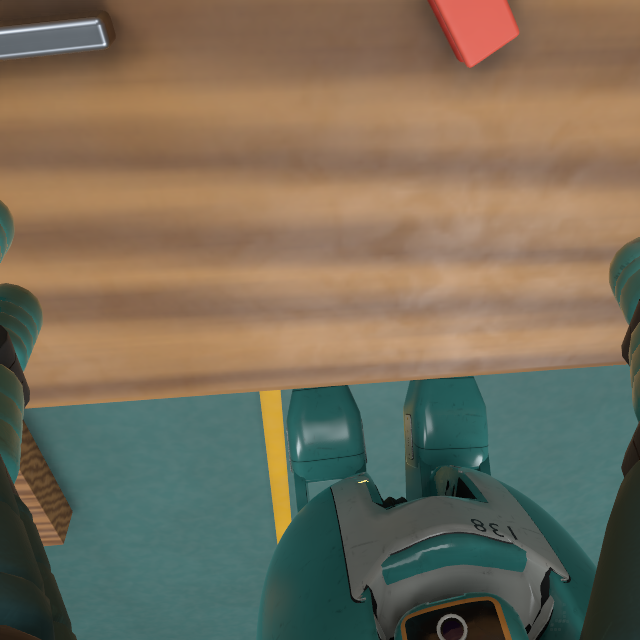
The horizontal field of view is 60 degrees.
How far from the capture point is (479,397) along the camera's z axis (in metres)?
0.828

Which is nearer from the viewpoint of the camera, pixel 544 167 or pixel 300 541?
pixel 544 167

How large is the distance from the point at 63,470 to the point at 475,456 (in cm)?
141.1

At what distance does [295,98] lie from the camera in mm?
252

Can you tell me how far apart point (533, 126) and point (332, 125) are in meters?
0.098

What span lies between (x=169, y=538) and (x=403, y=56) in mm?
2104

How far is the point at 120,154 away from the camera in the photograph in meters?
0.261

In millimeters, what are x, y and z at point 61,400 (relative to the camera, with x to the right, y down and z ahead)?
(-167, 52, 360)

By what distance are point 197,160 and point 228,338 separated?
0.373 ft

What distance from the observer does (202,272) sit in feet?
1.007

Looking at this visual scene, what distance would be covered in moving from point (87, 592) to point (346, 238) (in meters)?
2.447

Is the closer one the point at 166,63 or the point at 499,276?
the point at 166,63

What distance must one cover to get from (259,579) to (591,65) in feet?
7.869

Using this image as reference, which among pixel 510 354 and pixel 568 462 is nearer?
pixel 510 354

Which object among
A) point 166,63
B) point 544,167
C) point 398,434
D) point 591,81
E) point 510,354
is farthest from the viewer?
point 398,434

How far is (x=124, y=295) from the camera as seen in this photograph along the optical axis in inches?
12.29

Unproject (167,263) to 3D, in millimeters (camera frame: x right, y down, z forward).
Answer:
(-82, -31, 301)

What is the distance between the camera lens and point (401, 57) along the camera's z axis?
0.245 meters

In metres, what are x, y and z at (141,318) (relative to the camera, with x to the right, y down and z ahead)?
(-0.104, -0.001, 0.323)

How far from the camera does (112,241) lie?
0.951ft

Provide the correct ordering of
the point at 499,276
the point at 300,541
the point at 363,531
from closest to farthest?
the point at 499,276
the point at 363,531
the point at 300,541

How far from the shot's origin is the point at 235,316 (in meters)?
0.329

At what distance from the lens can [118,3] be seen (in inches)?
8.75
